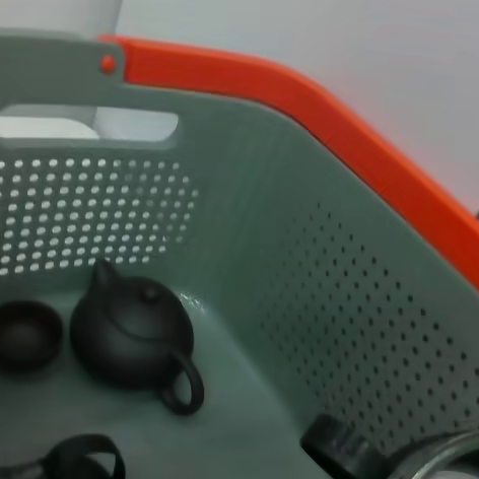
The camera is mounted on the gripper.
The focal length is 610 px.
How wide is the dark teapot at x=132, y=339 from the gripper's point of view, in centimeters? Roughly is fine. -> Something like 8 centimeters.
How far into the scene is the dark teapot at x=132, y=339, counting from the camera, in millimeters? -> About 370 millimeters from the camera.
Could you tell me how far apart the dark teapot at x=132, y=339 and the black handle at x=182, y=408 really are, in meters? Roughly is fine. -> The distance is about 0.06 meters.
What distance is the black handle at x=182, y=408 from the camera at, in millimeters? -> Looks like 384 millimeters.
